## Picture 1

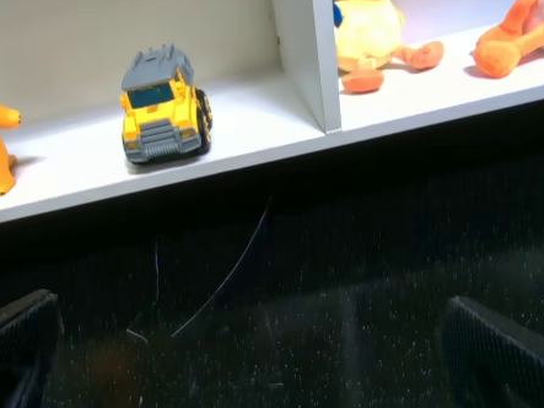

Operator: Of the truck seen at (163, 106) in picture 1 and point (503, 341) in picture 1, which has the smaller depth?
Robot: point (503, 341) in picture 1
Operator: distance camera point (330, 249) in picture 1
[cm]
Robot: 33.8
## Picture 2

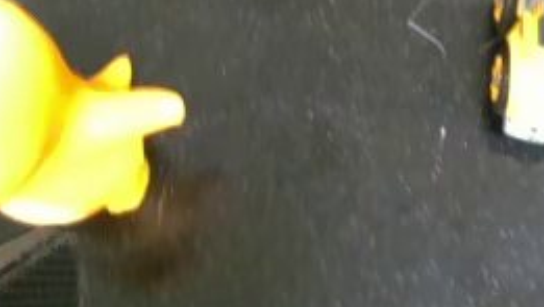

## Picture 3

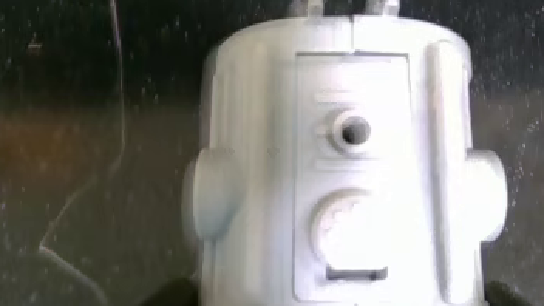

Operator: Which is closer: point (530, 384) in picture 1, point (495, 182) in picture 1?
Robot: point (530, 384) in picture 1
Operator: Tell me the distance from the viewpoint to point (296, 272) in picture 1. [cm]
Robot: 32.1
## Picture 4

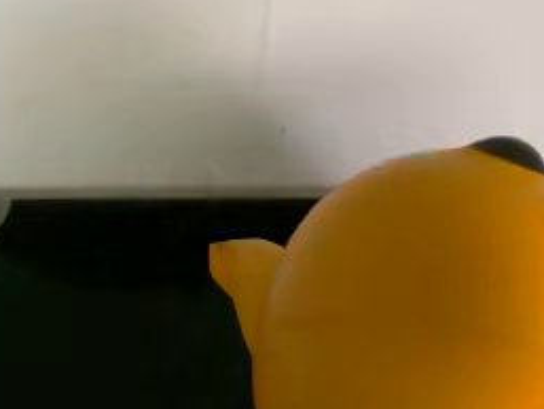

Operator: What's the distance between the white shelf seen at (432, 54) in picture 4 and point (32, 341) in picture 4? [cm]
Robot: 24.1
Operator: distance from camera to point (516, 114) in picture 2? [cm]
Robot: 28.9
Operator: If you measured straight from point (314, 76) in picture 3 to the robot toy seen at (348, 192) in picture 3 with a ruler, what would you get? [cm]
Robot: 1.9
